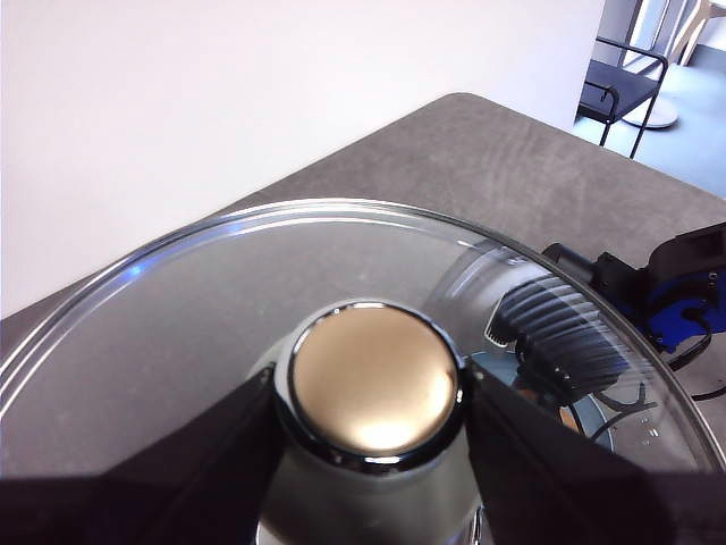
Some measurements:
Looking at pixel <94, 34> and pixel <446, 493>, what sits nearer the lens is pixel <446, 493>.
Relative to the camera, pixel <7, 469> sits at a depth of 41.2 cm.
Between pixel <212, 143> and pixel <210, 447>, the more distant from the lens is pixel <212, 143>.
